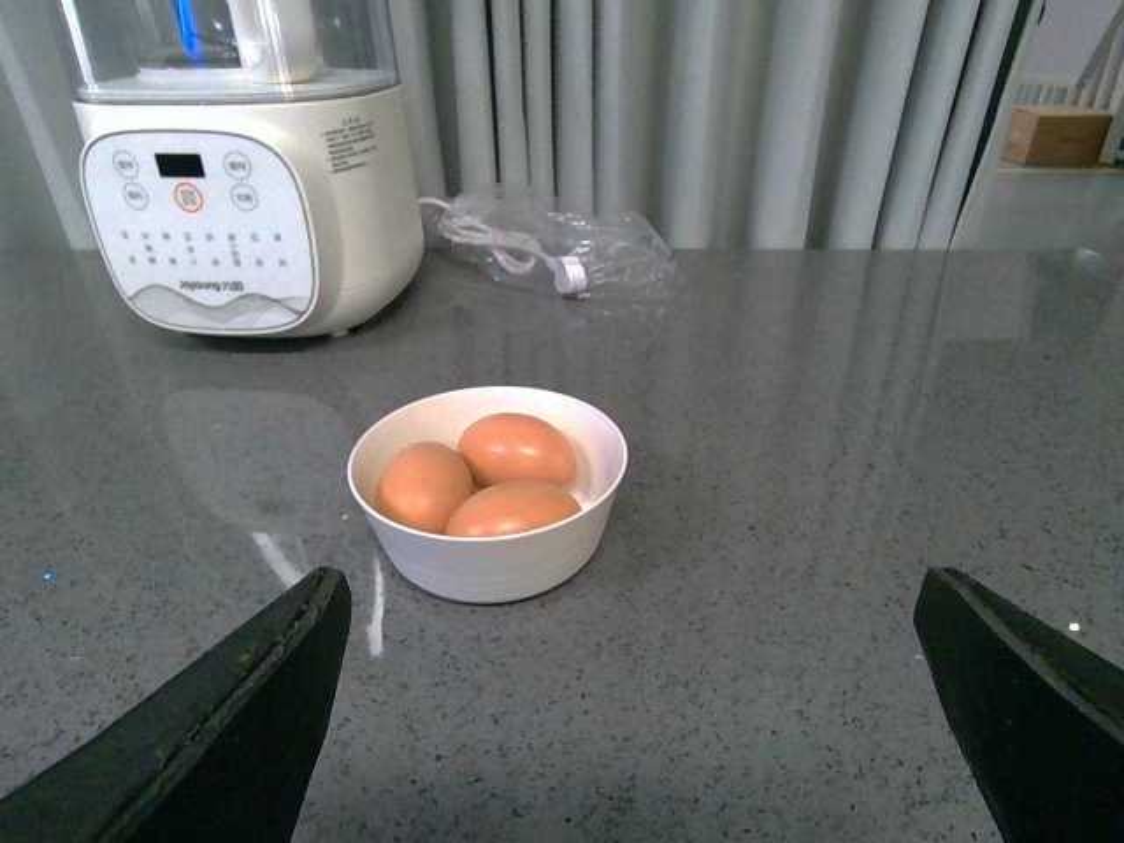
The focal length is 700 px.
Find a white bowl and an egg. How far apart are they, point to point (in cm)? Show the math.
White bowl: pixel (504, 569), depth ≈ 26.2 cm
Egg: pixel (510, 508), depth ≈ 26.9 cm
Gap in the image plane ≈ 2.2 cm
Depth gap = 26.9 − 26.2 = 0.7 cm
Straight-line distance = √(gap in the image plane² + depth gap²) = √(2.2² + 0.7²) = 2.3 cm
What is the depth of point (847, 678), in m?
0.250
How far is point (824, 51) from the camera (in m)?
0.619
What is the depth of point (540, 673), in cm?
25.5
